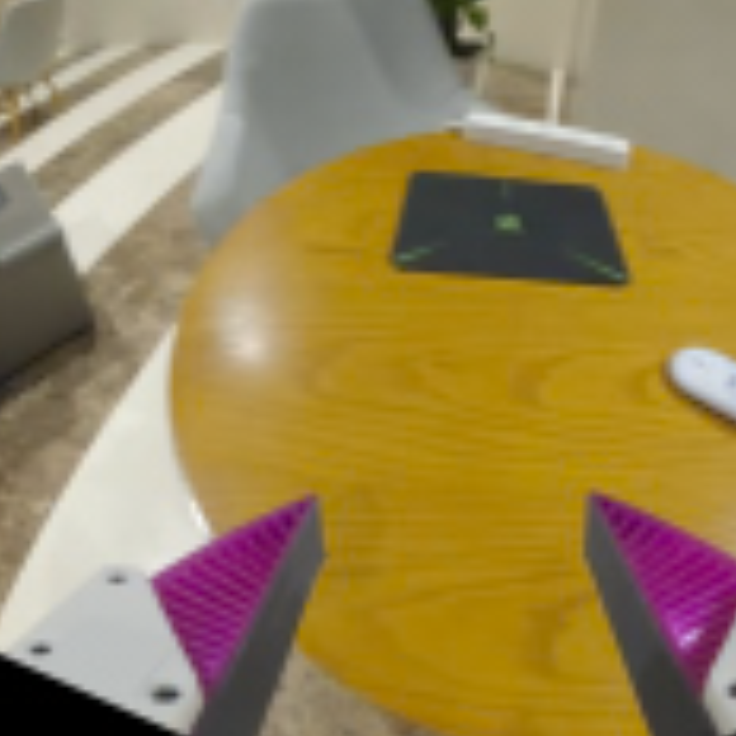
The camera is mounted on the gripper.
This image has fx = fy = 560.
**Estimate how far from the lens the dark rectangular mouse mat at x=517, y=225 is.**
23 in

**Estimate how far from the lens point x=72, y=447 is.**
52 in

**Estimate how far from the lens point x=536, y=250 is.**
22 in

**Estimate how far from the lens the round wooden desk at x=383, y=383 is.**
17 in

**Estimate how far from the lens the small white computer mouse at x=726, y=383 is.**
15 in

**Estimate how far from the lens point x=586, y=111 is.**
42 in

